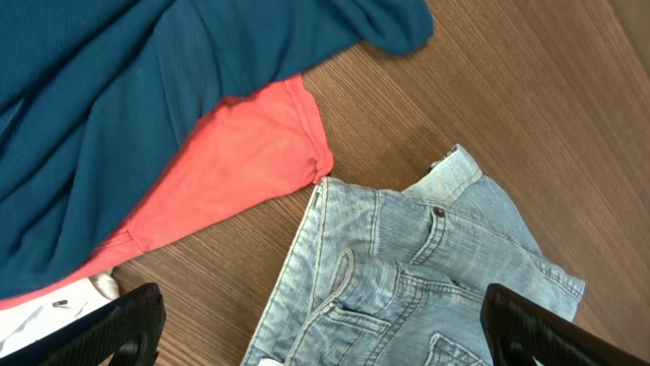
How much farther forward along the approach axis is the denim @ (398, 257) than the fingertips? (Unit: millimeters) -> 115 millimeters
Whether the denim @ (398, 257) is to the gripper's right. -> yes
